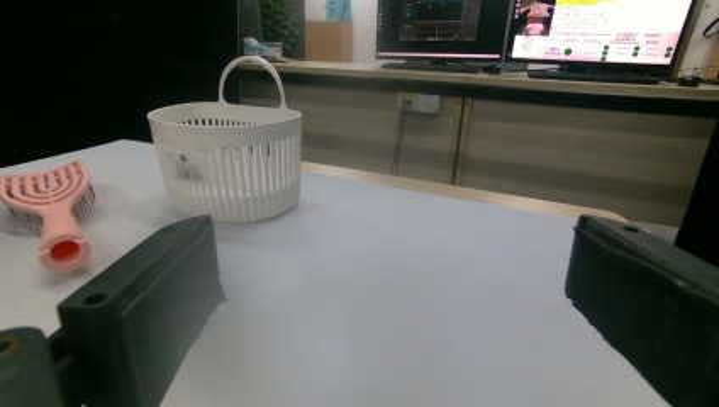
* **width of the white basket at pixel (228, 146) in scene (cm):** 14.4
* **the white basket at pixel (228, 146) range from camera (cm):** 33.4
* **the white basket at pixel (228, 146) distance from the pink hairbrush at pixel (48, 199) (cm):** 18.5
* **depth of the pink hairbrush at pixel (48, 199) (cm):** 34.9
